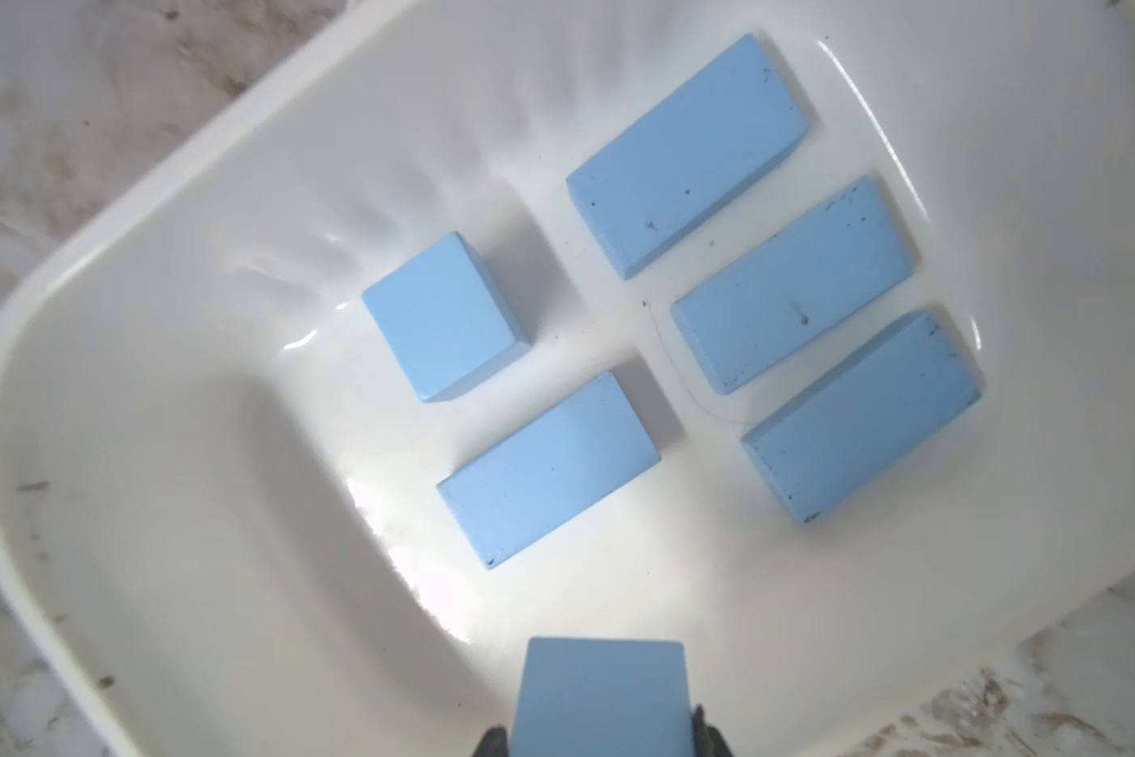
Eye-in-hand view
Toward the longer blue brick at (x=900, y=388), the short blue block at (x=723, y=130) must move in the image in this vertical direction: down.
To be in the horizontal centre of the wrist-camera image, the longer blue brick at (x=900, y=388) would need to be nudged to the left.
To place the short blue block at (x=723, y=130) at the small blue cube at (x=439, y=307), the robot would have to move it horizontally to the left in the image.
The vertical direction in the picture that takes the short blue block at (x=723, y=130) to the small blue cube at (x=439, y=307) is down.
